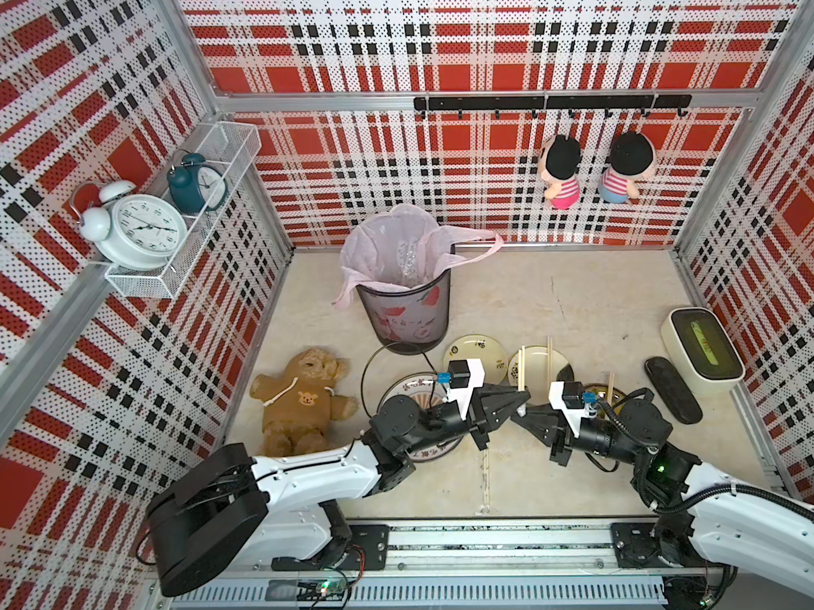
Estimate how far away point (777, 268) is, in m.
0.905
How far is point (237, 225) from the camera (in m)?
1.041
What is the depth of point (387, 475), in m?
0.594
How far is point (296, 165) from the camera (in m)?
1.061
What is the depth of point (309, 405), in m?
0.853
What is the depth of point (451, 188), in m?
1.143
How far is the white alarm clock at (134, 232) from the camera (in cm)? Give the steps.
Actual span ≈ 12.3 cm
Edges: (116, 268), (152, 196)
Span in pixels = √((152 - 116)² + (268 - 196)²) = 80 px
Focal length ≈ 420 px
Distance = focal length · actual span / span in pixels = 420 · 12.3 / 80 = 64.6 cm
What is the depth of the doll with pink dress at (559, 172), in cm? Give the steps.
Actual span ≈ 17.6 cm
Edges: (559, 135), (559, 210)
Span in pixels = 210 - 135 = 75 px
Distance = focal length · actual span / span in pixels = 420 · 17.6 / 75 = 98.6 cm
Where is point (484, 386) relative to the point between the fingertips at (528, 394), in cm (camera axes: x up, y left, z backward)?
1.3, 6.9, 0.4
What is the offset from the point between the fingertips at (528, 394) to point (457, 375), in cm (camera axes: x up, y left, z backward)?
4.7, 10.8, 8.2
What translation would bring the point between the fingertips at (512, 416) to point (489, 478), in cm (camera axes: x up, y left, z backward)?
-16.3, 3.1, -12.6
